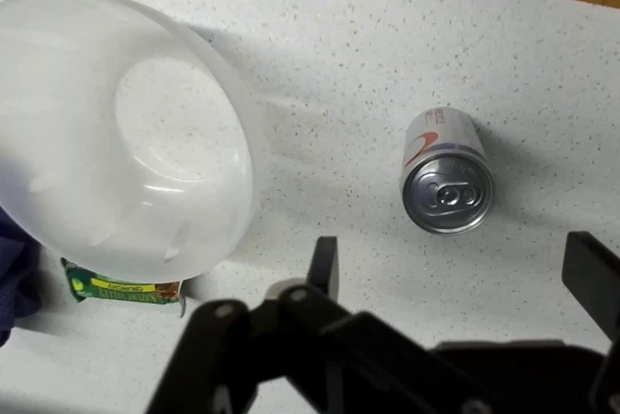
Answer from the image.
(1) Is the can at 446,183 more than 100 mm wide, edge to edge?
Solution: nope
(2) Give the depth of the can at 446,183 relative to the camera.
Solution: 238 mm
